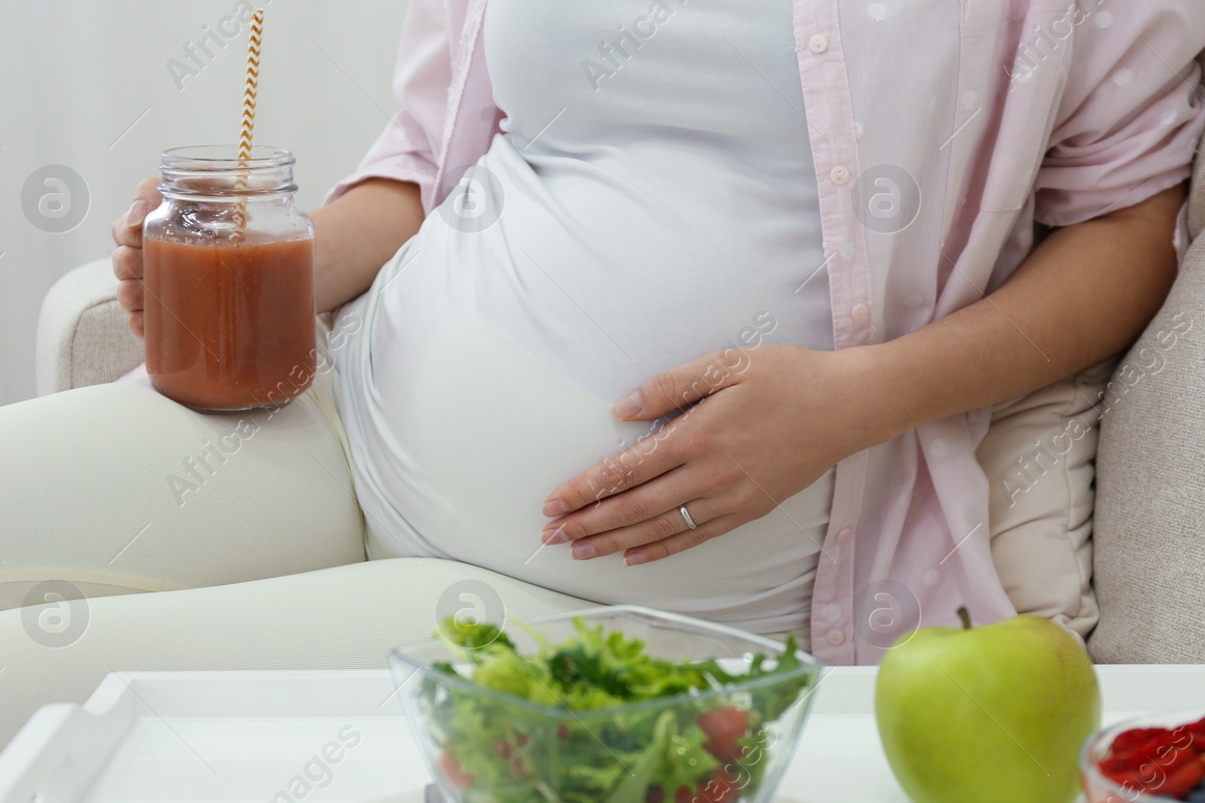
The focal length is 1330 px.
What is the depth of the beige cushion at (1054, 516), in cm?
98.3
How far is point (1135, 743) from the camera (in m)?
0.517
